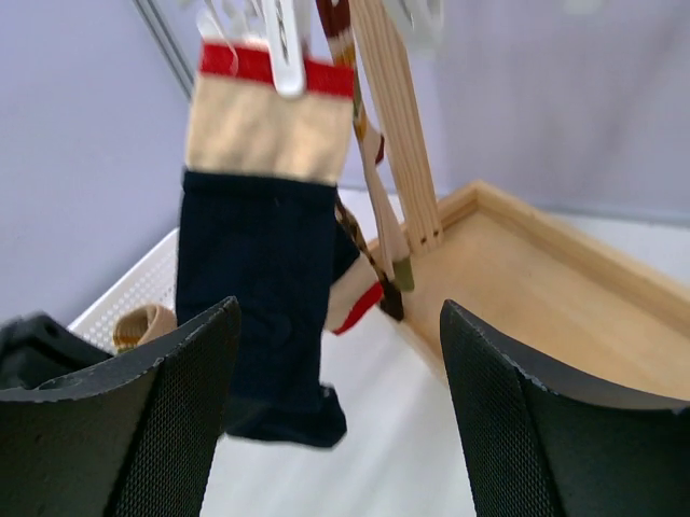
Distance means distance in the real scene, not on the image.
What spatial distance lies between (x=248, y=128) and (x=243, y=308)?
8.2 cm

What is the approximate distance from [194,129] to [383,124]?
12.96 inches

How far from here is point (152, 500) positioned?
0.084m

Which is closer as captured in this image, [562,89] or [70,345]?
[70,345]

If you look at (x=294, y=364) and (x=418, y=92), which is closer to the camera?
(x=294, y=364)

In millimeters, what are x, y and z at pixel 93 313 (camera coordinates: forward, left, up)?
(623, 377, -83)

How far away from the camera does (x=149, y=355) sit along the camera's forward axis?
92 millimetres

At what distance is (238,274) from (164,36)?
0.811 metres

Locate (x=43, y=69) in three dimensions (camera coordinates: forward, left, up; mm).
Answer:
(685, 497, 310)

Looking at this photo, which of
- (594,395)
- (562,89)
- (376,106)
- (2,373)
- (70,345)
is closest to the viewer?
(594,395)

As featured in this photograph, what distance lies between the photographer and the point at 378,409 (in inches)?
18.36

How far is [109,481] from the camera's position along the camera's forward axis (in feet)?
0.227

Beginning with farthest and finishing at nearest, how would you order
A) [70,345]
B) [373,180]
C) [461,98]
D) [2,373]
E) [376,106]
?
[461,98] > [376,106] > [373,180] > [70,345] > [2,373]

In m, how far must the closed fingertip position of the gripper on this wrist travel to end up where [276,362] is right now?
0.073

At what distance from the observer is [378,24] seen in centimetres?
42.0

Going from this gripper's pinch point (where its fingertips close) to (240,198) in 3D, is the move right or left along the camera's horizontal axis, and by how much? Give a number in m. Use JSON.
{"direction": "left", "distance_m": 0.045}

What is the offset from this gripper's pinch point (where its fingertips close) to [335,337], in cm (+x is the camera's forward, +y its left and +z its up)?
(40.9, 1.2, -8.7)

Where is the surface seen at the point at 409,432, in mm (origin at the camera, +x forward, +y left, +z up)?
(437, -65, -181)

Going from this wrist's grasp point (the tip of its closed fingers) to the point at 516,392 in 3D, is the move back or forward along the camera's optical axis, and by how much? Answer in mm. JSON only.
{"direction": "back", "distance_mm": 66}

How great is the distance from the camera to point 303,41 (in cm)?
17.9

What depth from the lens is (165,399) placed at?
88 mm

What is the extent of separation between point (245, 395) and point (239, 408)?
16mm

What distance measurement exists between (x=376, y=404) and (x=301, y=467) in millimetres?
104

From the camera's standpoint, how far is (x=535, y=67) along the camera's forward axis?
509 millimetres

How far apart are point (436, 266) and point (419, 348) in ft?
0.524

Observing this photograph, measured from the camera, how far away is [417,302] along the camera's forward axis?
55.2cm

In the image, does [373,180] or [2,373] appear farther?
[373,180]
